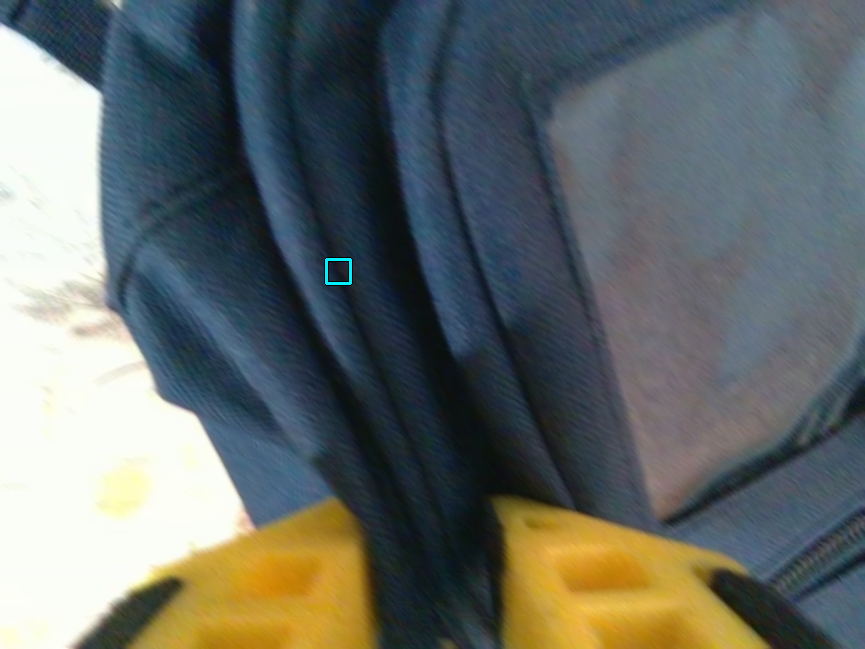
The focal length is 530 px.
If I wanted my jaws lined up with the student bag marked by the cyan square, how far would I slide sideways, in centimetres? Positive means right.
-1.5
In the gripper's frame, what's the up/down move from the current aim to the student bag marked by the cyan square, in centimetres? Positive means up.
+4.7
